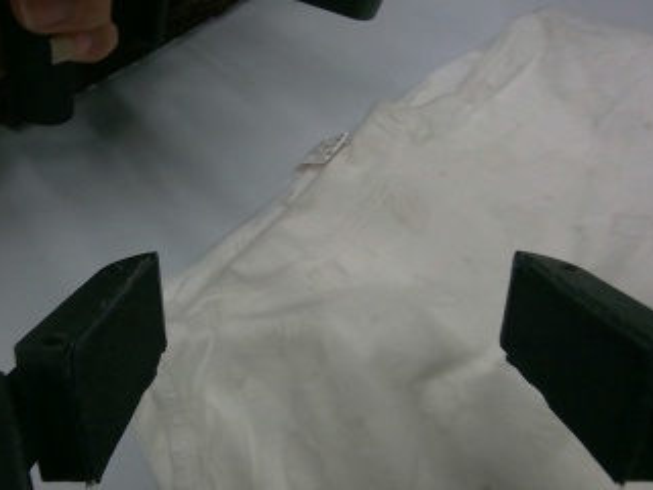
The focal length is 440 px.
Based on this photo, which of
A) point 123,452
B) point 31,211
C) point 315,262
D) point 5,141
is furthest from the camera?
point 5,141

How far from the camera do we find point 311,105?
8.29 inches

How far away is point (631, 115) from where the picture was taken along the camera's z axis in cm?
19.4

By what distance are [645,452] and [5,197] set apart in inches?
9.16

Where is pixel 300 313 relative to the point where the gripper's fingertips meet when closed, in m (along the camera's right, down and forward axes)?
(-0.010, 0.015, 0.038)

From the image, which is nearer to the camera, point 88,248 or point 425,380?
point 425,380

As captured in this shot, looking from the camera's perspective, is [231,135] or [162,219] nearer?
[162,219]

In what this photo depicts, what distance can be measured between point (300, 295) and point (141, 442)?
0.226ft

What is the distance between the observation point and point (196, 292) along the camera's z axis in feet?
0.521

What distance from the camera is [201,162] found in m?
0.194

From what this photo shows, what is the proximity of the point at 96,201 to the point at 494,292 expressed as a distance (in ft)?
0.535

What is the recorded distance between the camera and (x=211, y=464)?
0.128 m

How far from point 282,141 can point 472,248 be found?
0.093 m

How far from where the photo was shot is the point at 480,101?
0.203 metres

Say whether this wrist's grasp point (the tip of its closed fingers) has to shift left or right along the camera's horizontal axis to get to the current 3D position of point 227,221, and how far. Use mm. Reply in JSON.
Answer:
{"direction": "left", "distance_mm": 41}

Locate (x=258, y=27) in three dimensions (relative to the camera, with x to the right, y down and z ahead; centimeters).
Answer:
(-3.9, -12.3, 24.7)

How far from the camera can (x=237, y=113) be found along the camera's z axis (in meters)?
0.210

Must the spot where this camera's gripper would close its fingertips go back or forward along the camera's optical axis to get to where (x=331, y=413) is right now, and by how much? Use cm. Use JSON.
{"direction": "forward", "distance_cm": 2.1}

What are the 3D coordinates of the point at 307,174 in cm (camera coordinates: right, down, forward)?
(-0.8, -3.0, 18.6)

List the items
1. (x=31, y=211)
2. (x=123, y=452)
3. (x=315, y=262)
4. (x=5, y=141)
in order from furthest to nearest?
1. (x=5, y=141)
2. (x=31, y=211)
3. (x=315, y=262)
4. (x=123, y=452)

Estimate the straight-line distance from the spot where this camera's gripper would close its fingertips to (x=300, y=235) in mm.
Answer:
56

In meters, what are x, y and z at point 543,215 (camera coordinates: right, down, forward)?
(0.077, -0.011, 0.164)

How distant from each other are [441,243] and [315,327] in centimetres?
5.5

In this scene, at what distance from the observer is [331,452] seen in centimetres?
12.8

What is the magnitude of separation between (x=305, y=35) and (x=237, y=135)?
80mm

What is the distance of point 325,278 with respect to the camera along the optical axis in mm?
156
